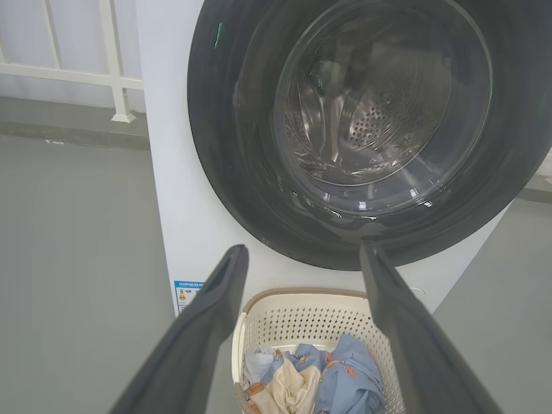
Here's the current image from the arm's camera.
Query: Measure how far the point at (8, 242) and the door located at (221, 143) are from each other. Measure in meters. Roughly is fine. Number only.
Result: 0.69
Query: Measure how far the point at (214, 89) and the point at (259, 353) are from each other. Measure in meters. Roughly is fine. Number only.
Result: 0.41
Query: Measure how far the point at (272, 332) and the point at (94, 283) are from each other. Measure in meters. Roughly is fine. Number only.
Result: 0.41
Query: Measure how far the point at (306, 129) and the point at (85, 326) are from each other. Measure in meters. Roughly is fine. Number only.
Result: 0.55
